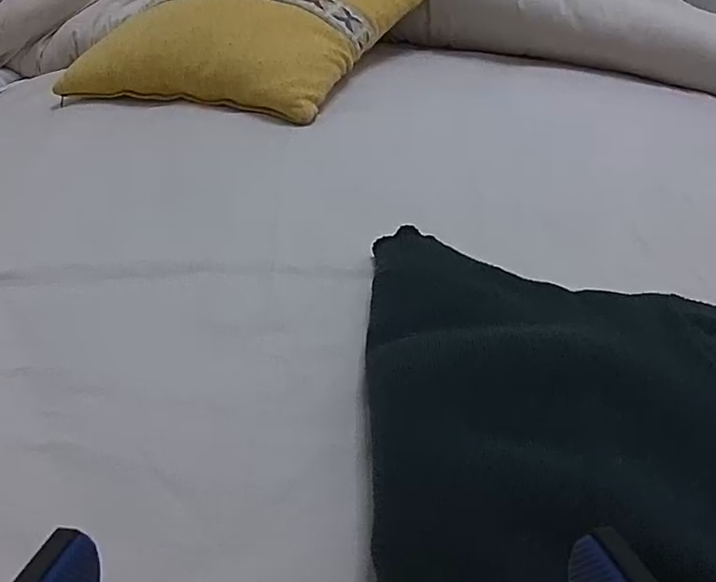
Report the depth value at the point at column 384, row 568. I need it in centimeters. Approx. 20.0 centimeters.
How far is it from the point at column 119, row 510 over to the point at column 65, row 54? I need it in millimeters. Approx. 933 millimeters.
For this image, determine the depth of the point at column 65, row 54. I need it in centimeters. Approx. 87.5 centimeters.
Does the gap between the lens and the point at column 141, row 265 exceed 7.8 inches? Yep.
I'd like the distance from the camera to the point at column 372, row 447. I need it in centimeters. Approx. 25.7 centimeters.
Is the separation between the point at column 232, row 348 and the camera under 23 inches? Yep.
